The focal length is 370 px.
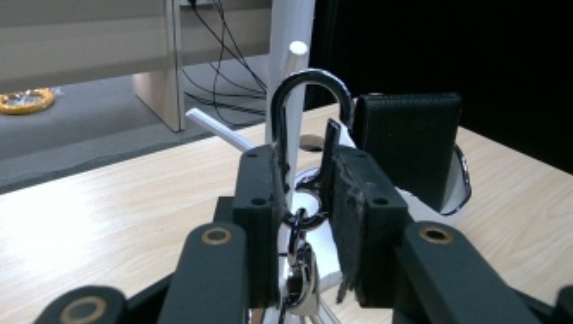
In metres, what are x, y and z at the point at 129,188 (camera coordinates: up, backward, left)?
(-0.029, -0.403, 0.171)

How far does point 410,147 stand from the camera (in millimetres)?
323

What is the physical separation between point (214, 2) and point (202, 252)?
1638 mm

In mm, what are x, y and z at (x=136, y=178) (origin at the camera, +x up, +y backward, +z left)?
(-18, -420, 170)

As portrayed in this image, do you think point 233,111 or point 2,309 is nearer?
point 2,309

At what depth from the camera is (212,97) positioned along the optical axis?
2108mm

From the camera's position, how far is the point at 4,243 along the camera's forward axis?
321 millimetres

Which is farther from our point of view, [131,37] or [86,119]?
[86,119]

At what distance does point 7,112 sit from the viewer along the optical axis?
175.6cm

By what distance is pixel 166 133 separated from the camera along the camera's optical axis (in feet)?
5.889

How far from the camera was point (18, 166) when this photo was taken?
4.731 feet

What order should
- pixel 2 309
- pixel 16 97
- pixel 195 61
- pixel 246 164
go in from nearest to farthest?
pixel 246 164 < pixel 2 309 < pixel 195 61 < pixel 16 97

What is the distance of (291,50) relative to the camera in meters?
0.125

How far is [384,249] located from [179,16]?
62.40 inches

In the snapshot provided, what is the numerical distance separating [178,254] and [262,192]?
276 millimetres

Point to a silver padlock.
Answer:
(308, 90)

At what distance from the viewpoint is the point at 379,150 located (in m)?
0.314

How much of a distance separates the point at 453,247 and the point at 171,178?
0.393 m
